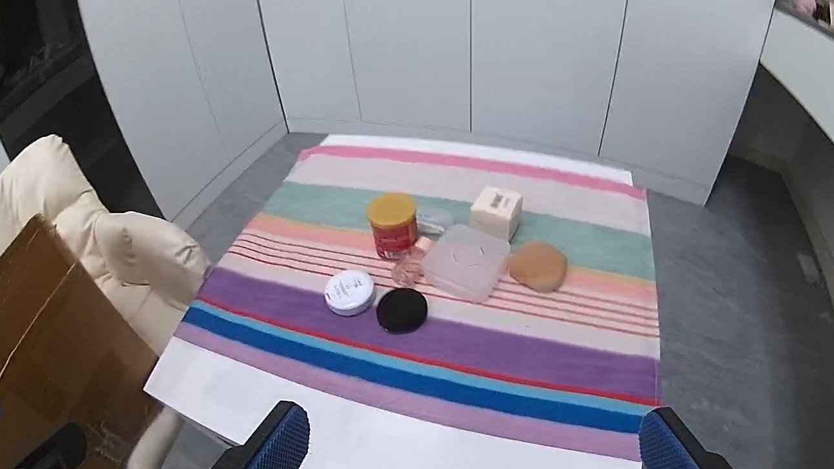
Prompt: Turn the photo upside down with a half-turn. Is the small pink bottle at pixel x=411, y=265 then to the left or right of the tan sponge?
(1) right (2) left
Response: 1

Prompt: If the black puff got shoved away from the tan sponge, would it move to the right from the camera's view?
(1) yes (2) no
Response: 2

